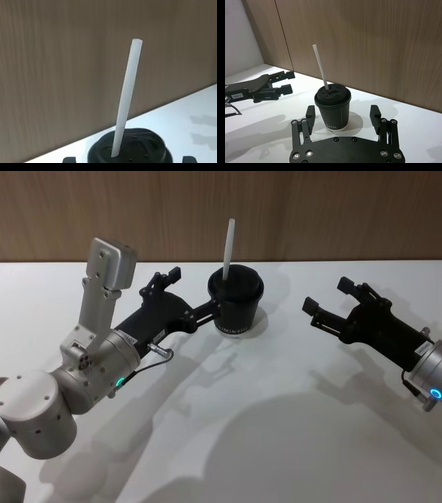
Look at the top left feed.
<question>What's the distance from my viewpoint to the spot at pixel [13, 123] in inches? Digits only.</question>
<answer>14.6</answer>
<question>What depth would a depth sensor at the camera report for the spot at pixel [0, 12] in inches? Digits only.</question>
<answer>12.6</answer>
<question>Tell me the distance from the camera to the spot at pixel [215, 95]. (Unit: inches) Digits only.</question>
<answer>26.0</answer>
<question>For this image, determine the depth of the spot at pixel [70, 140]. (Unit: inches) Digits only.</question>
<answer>17.8</answer>
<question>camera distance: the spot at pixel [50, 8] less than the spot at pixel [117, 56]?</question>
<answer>yes</answer>
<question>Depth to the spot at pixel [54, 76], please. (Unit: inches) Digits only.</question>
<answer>15.4</answer>
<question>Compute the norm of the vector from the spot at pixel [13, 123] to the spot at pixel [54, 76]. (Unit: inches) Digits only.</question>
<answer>3.5</answer>
